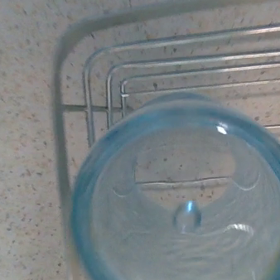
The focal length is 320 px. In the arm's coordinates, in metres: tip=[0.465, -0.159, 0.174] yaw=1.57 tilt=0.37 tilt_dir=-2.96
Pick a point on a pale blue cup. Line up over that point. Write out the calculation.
Pale blue cup: at (189, 219)
Where the gripper would land: (166, 182)
Offset right in the picture ≈ 0.018 m
Offset up in the picture ≈ -0.028 m
Picture right, in the arm's axes = (cos(yaw), sin(yaw)) = (cos(1.57), sin(1.57)) = (0.001, 1.000)
Picture up, in the arm's axes = (-sin(yaw), cos(yaw)) = (-1.000, 0.001)
Move = offset right · picture right + offset up · picture up = 0.018 · (0.001, 1.000) + (-0.028) · (-1.000, 0.001) = (0.028, 0.018) m
Target = tip + move = (0.465, -0.159) + (0.028, 0.018) = (0.493, -0.141) m
Length of the move = √(0.028² + 0.018²) = 0.033 m
Lined up already (within 0.02 m)? 0.033 ≥ 0.02, so no
